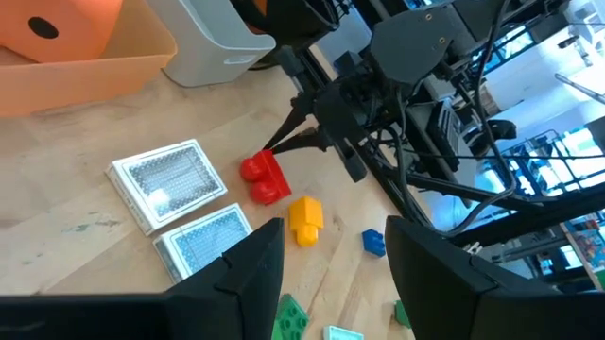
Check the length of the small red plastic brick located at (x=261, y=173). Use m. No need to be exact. 0.06
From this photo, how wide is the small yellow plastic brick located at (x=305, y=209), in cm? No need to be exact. 4
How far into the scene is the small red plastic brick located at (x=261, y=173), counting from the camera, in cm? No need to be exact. 36
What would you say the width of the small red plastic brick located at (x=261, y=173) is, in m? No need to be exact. 0.04
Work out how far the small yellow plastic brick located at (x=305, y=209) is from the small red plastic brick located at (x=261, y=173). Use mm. 74
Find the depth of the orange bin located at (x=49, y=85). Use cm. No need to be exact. 22
